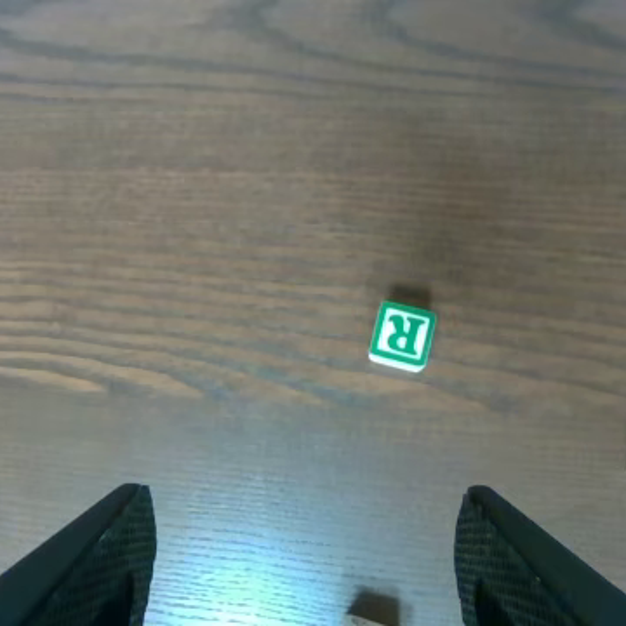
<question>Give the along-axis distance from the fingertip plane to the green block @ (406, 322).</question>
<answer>The green block @ (406, 322): 7.6 in.</answer>
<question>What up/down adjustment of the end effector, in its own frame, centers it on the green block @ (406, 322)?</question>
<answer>Shift 2.4 in down.</answer>
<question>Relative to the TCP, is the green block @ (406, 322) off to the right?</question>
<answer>Yes.</answer>
